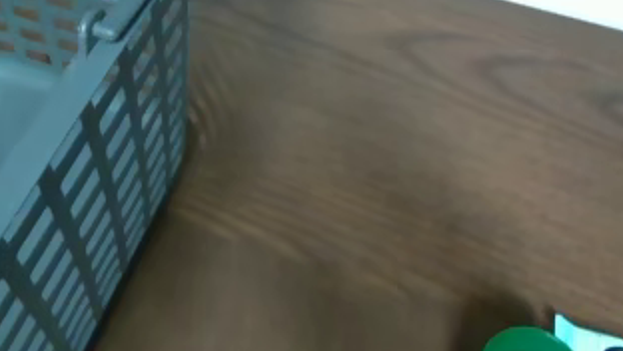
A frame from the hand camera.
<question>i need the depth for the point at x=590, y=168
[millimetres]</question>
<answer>572</answer>
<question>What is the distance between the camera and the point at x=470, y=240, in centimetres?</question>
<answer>52.8</answer>
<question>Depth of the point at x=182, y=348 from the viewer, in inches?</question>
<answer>18.3</answer>
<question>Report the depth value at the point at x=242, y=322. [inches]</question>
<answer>18.9</answer>
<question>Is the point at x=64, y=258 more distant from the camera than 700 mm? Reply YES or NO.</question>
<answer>NO</answer>
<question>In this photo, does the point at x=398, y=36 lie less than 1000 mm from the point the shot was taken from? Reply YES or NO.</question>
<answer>YES</answer>
